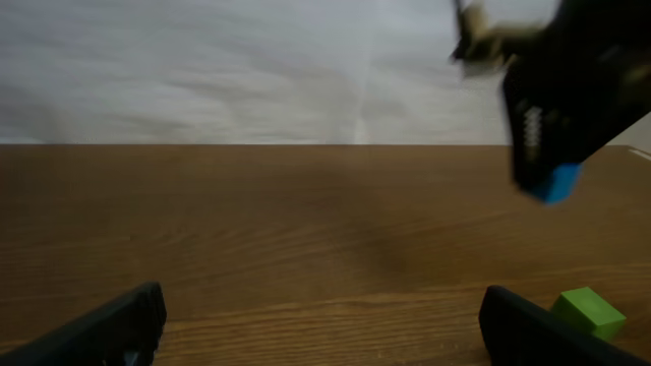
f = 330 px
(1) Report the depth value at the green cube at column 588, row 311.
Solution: 22.2 centimetres.
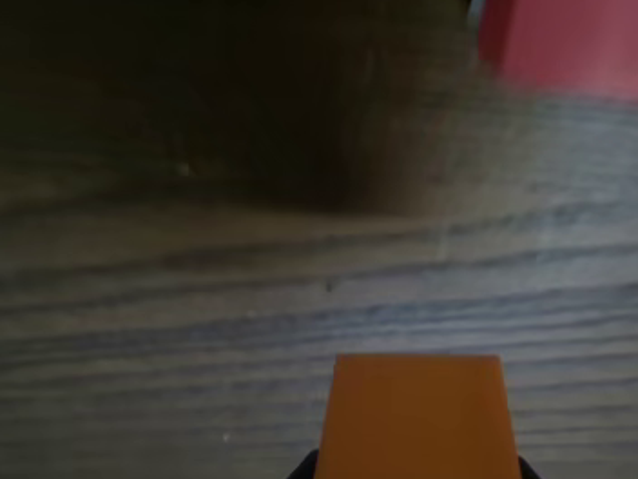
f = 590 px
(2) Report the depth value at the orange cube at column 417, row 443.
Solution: 7.4 centimetres.
